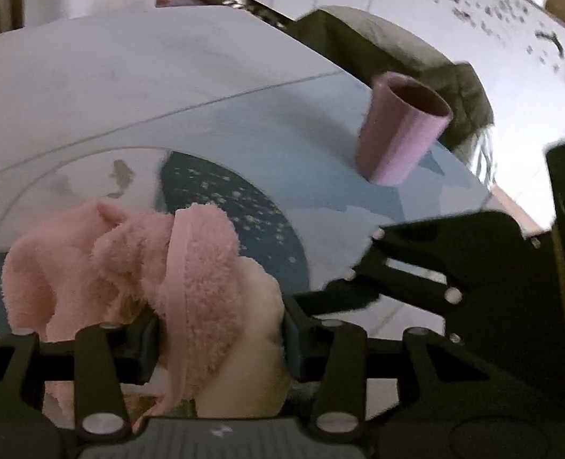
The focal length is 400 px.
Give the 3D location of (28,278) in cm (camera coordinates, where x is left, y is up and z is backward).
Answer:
(11.4, -2.4, -15.3)

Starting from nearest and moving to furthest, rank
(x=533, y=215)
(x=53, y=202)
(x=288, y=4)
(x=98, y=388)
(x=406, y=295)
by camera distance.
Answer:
(x=98, y=388) < (x=406, y=295) < (x=53, y=202) < (x=533, y=215) < (x=288, y=4)

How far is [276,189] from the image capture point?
37.1 centimetres

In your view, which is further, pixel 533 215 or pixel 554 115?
pixel 533 215

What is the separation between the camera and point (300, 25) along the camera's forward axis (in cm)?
79.6

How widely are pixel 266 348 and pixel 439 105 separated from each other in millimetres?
354

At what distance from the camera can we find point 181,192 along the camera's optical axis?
333mm

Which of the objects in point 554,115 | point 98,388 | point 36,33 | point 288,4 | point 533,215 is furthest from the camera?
point 288,4

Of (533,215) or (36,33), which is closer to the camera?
(36,33)

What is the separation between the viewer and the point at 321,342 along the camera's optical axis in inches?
4.23

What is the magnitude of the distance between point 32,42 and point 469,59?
6.217ft

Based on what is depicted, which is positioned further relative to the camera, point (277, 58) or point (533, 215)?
point (533, 215)

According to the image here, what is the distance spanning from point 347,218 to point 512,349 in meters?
0.25

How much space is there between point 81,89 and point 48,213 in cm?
18.9

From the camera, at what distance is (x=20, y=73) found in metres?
0.38

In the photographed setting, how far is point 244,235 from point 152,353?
0.712ft

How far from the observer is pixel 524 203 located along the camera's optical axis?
1.81 metres

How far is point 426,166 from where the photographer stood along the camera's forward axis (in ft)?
1.59

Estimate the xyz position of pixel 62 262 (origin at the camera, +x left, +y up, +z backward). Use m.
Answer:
(0.093, -0.015, -0.151)

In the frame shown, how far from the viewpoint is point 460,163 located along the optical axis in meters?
0.52

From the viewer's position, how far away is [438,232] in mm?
192

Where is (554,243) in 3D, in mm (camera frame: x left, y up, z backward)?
(-118, -8, -142)

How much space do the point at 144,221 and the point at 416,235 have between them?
0.14 metres
